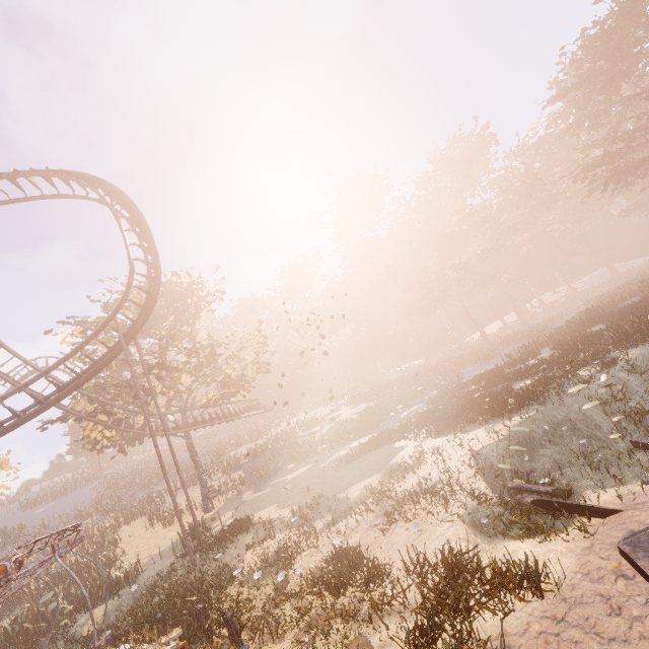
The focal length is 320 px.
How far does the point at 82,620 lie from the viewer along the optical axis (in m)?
13.8

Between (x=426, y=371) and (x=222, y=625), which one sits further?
(x=426, y=371)

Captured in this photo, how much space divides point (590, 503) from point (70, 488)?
66.9 metres

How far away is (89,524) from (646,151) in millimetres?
80429

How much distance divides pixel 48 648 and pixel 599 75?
5827cm

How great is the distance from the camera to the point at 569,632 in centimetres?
451

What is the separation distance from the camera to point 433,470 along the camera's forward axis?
1102 cm

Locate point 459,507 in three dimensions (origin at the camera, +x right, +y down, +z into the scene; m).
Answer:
(3.45, 4.66, 8.26)

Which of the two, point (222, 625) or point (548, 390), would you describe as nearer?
point (222, 625)

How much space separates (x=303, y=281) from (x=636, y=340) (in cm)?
4994

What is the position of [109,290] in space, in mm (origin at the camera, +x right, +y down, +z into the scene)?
(-16062, -2532, 24188)

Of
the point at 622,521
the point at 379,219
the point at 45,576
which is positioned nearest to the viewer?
the point at 622,521

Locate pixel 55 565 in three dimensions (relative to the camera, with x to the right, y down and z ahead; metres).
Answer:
(-19.76, 17.67, 23.81)

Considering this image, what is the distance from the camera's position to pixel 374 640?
5652 mm

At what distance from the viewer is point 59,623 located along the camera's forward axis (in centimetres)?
1393

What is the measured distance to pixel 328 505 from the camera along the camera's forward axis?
13664mm

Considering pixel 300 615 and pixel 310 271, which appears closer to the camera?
pixel 300 615

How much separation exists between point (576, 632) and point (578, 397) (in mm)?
7725

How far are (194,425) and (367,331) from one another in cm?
4243

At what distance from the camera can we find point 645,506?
6.07m

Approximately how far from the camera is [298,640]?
640 centimetres

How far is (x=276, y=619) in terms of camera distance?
24.7 feet

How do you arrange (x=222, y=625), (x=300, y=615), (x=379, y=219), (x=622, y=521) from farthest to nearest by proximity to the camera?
(x=379, y=219) → (x=222, y=625) → (x=300, y=615) → (x=622, y=521)
